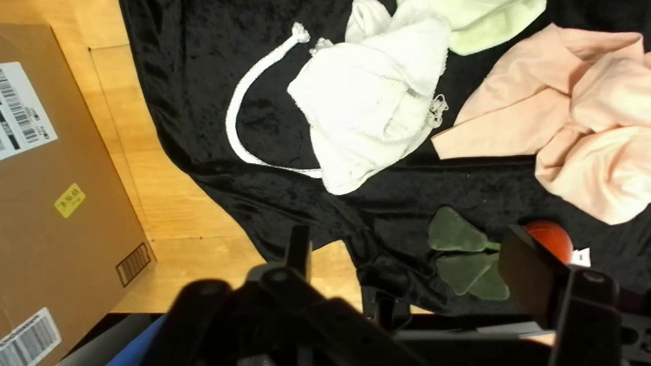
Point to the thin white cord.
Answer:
[232, 118]

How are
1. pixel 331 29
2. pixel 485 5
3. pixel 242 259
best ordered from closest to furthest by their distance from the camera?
pixel 485 5, pixel 331 29, pixel 242 259

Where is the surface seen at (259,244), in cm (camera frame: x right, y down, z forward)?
(-10.4, 9.8, 64.5)

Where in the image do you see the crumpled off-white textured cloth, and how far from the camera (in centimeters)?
(368, 104), 46.8 centimeters

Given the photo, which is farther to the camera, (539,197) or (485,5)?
(539,197)

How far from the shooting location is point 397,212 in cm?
59.1

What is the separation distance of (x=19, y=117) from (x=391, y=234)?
1.656ft

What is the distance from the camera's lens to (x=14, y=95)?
0.500 metres

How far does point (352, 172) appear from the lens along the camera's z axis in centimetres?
55.8

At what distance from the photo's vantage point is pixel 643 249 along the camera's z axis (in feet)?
1.815

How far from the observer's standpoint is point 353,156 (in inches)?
20.43

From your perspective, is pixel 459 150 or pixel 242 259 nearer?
pixel 459 150

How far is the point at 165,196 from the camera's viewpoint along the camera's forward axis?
652 millimetres

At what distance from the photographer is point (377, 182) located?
22.88 inches

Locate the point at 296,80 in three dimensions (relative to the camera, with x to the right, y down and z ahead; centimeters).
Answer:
(-3.5, -12.6, 50.2)

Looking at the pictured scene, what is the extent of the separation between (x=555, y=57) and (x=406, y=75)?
179 millimetres

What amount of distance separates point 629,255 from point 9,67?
0.840 m

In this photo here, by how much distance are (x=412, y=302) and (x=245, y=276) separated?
0.278m

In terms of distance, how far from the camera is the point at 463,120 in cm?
53.1
